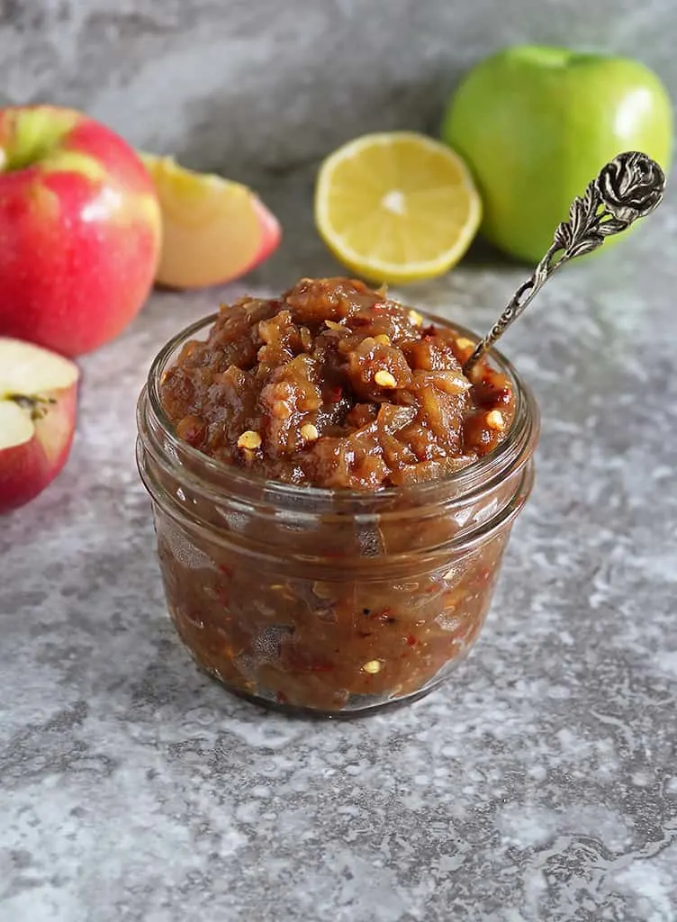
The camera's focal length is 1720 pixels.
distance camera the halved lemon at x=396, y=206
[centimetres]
55.4 centimetres

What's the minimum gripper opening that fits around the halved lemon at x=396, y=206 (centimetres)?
5.3 centimetres

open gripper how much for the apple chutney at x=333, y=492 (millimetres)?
77 millimetres

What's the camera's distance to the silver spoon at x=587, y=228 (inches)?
13.8 inches

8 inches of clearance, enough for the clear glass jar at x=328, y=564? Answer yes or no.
yes

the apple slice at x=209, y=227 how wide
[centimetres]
4.0 centimetres

